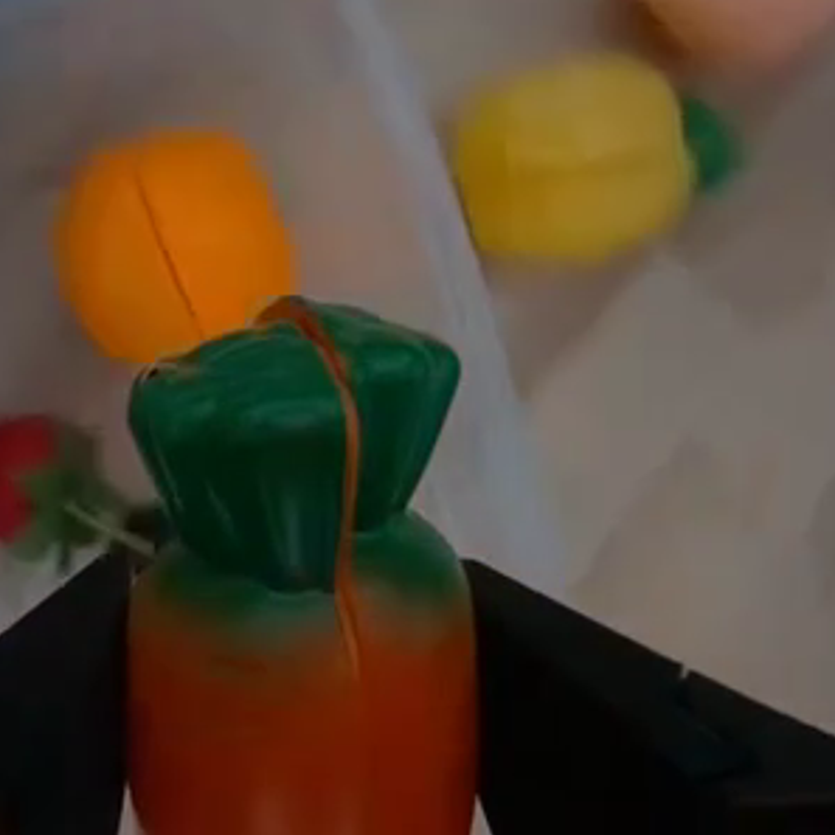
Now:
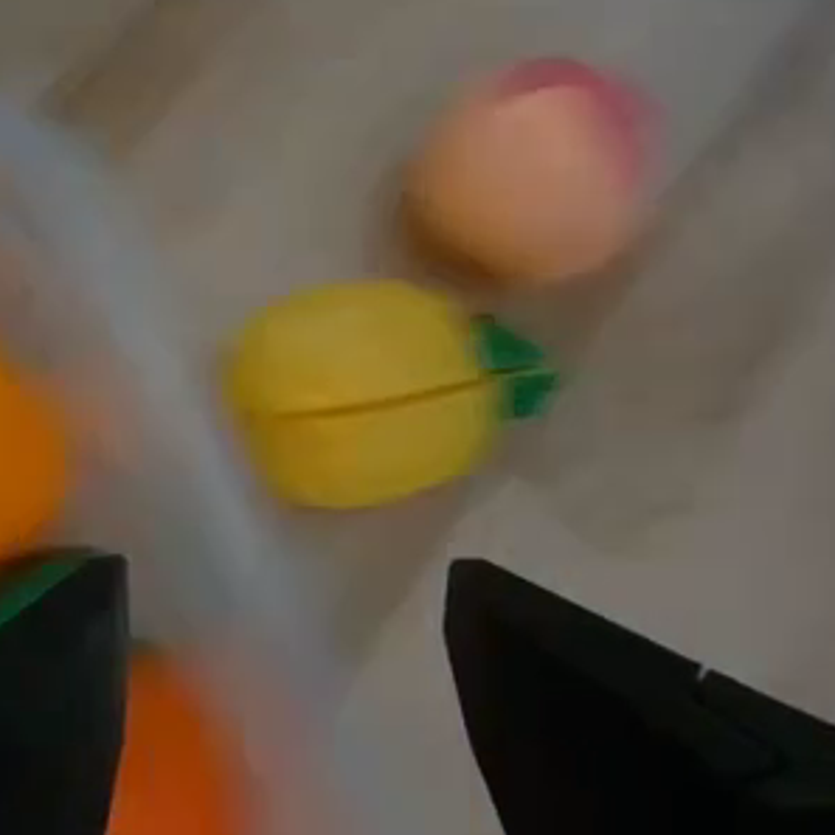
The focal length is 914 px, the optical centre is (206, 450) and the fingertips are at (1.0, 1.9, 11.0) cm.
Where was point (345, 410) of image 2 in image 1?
[574, 167]
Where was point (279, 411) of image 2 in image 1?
[519, 165]
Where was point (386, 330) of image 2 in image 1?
[613, 96]
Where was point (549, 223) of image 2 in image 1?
[768, 3]
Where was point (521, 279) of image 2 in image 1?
[720, 56]
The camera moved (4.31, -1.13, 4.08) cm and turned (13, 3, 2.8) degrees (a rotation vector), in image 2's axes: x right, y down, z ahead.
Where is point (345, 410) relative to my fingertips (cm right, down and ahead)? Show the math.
Same point in image 1: (574, 167)
Lens distortion: small
With the camera's turn undone = (574, 167) rotated by (-13, -3, -2.8) degrees = (496, 371)
Shift in x = 496 − 345 = 151 px
Pixels from centre = 496 − 206 = 290 px
Depth = (focal length × move right − pixels from centre × move ahead) ÷ shift = (914 × 4.31 − 290 × 4.08) ÷ 151 = (3939.34 − 1183.2) ÷ 151 = 2756.14 ÷ 151 = 18.3 cm
Right of the camera = (x − centre x) × depth ÷ focal length = (345 − 206) × 18.3 ÷ 914 = 2.8 cm
Down from the camera = (y − centre y) × depth ÷ focal length = (410 − 450) × 18.3 ÷ 914 = -0.8 cm
From the fingertips = (right, down, depth) − fingertips = (2.8, -0.8, 18.3) − (1.0, 1.9, 11.0) = (1.8, -2.7, 7.3) cm
Would the fingertips close on that exact spot? no
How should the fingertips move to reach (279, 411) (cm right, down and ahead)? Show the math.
Same point in image 1: (519, 165)
Lens distortion: small
With the camera's turn undone = (519, 165) rotated by (-13, -3, -2.8) degrees = (445, 371)
Shift in x = 445 − 279 = 166 px
Pixels from centre = 445 − 206 = 239 px
Depth = (focal length × move right − pixels from centre × move ahead) ÷ shift = (914 × 4.31 − 239 × 4.08) ÷ 166 = (3939.34 − 975.12) ÷ 166 = 2964.22 ÷ 166 = 17.9 cm
Right of the camera = (x − centre x) × depth ÷ focal length = (279 − 206) × 17.9 ÷ 914 = 1.4 cm
Down from the camera = (y − centre y) × depth ÷ focal length = (411 − 450) × 17.9 ÷ 914 = -0.8 cm
From the fingertips = (right, down, depth) − fingertips = (1.4, -0.8, 17.9) − (1.0, 1.9, 11.0) = (0.4, -2.7, 6.9) cm
Would the fingertips close on that exact spot? no
